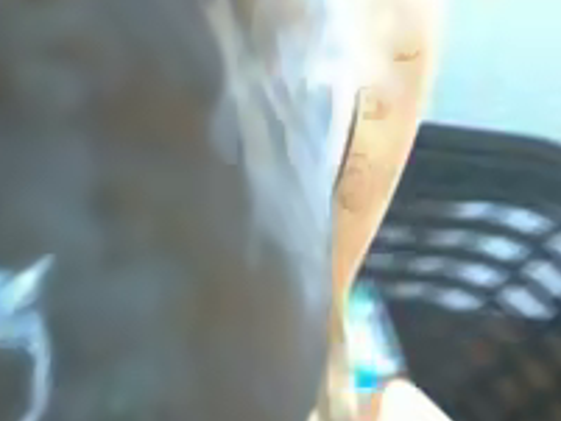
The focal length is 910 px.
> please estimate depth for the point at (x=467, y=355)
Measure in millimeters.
621 millimeters.
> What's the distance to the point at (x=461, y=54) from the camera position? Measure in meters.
0.64 meters.
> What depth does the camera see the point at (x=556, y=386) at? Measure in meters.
0.58 meters.
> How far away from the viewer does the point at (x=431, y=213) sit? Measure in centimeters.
53 centimeters.
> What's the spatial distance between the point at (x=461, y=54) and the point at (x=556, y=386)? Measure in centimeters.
22 centimeters.
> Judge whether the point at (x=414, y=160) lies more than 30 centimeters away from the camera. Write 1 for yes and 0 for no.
1
